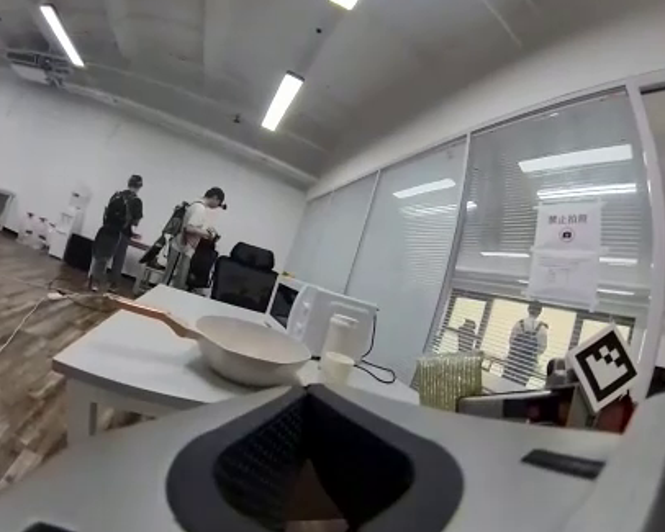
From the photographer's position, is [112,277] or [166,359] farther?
[112,277]

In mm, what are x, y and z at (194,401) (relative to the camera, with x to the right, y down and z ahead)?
(-242, 247, 367)

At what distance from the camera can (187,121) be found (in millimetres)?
3285

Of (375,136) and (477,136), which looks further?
(375,136)

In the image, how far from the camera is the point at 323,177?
413.2 centimetres

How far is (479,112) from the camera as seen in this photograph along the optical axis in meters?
1.64

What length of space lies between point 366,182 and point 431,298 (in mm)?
1783

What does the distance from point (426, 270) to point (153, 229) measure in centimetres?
403.4

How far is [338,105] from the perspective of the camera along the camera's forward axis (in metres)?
3.29

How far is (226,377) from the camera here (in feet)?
1.63

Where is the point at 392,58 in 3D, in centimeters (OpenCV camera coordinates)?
(74.3, -236.6, 232.0)

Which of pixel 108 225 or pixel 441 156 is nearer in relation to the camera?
pixel 441 156

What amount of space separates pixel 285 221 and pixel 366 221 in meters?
2.31

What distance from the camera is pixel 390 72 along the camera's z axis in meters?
2.53

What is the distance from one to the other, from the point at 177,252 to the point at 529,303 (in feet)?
9.88

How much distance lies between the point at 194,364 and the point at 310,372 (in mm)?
366

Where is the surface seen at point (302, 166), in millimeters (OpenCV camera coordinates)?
(-529, -1839, 4305)

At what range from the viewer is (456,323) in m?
1.38

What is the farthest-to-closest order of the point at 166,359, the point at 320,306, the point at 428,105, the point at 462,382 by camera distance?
the point at 428,105 > the point at 320,306 > the point at 166,359 > the point at 462,382

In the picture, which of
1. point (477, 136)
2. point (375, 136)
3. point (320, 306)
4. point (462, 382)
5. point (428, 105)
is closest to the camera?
point (462, 382)

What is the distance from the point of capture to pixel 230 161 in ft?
13.22

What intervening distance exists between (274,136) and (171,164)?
1.89 m

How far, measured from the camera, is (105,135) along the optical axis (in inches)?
115.12
